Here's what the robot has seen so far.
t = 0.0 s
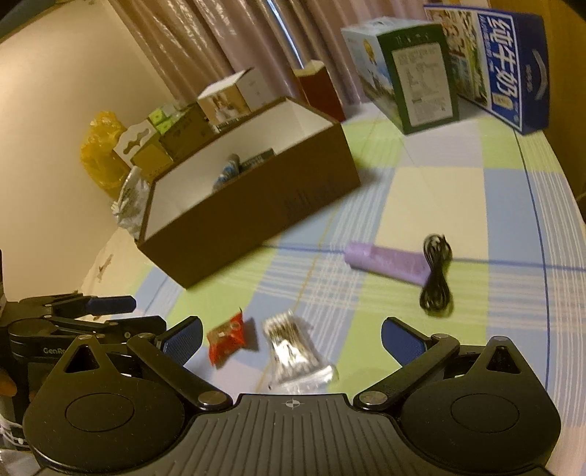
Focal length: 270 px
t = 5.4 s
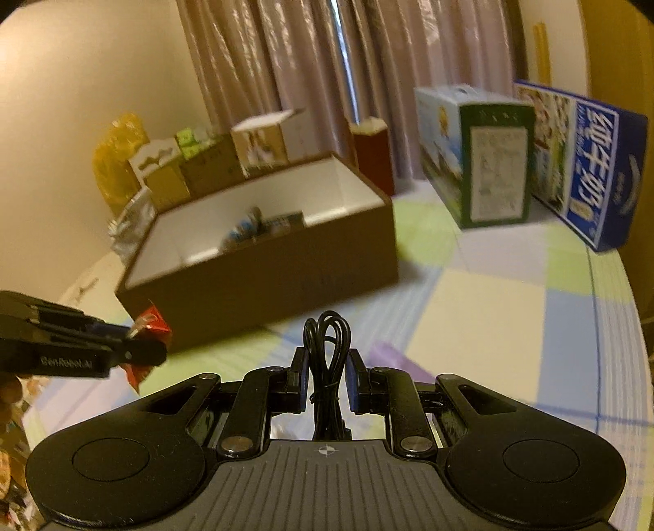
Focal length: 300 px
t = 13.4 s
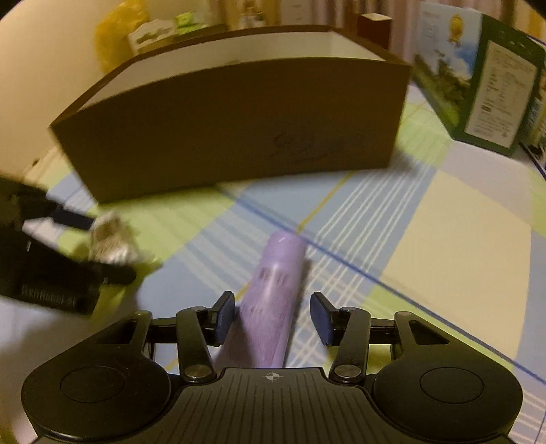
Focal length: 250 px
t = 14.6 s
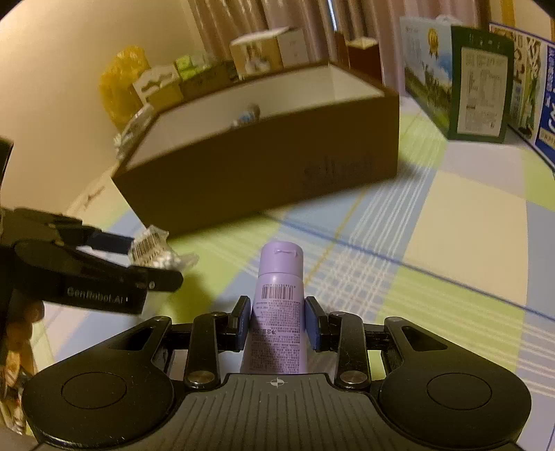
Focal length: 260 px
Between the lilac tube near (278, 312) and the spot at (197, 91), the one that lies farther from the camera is the spot at (197, 91).
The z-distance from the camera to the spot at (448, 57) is 24.9 centimeters.
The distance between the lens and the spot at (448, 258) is 22.1 centimeters.
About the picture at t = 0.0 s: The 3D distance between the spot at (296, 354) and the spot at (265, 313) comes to 9.2 centimeters.
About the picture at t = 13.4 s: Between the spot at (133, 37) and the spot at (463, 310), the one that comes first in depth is the spot at (463, 310).
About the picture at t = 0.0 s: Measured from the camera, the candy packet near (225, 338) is 31.3 centimeters away.
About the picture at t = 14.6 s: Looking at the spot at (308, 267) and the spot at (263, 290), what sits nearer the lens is the spot at (263, 290).
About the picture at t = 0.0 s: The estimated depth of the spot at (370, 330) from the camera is 27.6 centimeters.
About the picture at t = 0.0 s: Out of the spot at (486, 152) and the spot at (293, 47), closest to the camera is the spot at (486, 152).
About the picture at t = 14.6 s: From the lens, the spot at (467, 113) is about 29.7 centimeters away.
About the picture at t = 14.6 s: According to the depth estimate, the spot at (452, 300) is 19.3 centimeters from the camera.
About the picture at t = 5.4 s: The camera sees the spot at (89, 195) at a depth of 127.7 centimeters.
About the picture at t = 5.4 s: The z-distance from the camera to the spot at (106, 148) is 115.9 centimeters.
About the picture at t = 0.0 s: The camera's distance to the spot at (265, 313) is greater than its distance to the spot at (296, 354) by 8.0 centimeters.
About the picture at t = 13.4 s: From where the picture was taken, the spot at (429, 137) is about 28.8 centimeters away.
